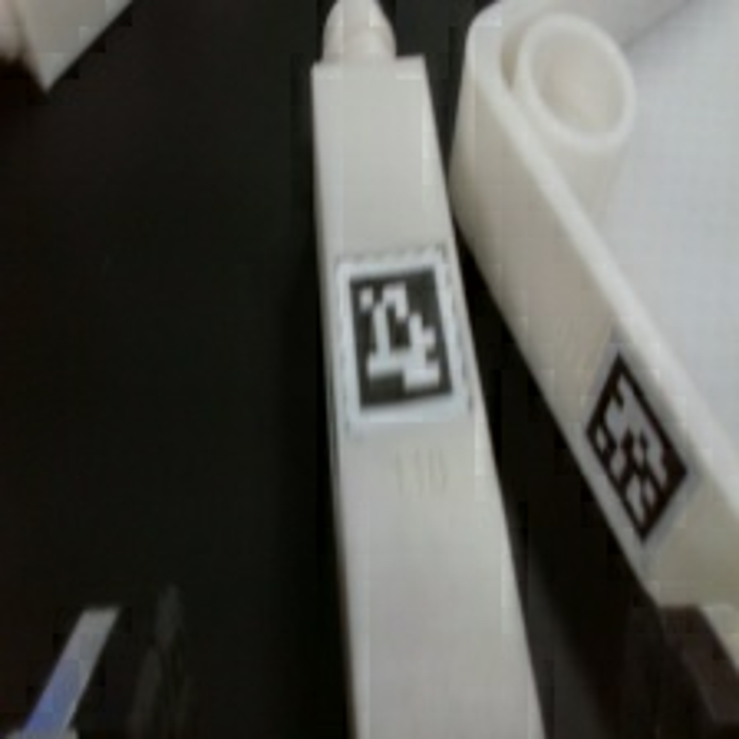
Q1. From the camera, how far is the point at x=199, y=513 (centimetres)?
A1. The point at x=199, y=513 sits about 12.4 centimeters away.

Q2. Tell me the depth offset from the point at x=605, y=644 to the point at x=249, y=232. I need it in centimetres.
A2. 3.4 centimeters more distance.

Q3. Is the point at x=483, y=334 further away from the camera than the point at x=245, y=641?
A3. yes

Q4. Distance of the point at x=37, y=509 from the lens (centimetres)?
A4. Roughly 12.2 centimeters.

